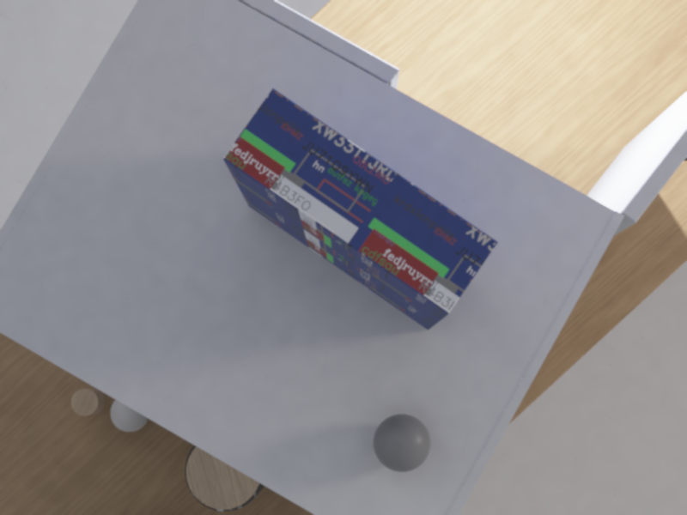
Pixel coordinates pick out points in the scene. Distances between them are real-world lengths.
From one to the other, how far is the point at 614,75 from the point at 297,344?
78.2 cm

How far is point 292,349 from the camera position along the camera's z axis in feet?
3.457

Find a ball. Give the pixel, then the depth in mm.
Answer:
[402, 443], 1004 mm

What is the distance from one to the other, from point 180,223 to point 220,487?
527mm

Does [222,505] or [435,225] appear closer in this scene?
[435,225]

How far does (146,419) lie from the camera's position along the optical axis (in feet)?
5.306

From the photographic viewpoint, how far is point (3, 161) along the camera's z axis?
260.5cm

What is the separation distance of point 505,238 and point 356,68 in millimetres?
175

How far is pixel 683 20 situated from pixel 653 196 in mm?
694

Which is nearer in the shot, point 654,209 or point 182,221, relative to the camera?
point 182,221

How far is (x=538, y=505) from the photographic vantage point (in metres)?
2.539

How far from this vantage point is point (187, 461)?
1533 mm

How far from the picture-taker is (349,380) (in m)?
1.051

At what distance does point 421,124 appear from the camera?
1.070 metres

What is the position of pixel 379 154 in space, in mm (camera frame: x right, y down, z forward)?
(28, -80, 1068)

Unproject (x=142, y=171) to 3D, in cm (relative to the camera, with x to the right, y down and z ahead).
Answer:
(-15.5, -6.7, 106.8)

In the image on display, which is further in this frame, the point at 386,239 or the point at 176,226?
the point at 176,226

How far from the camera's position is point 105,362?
1.053 m
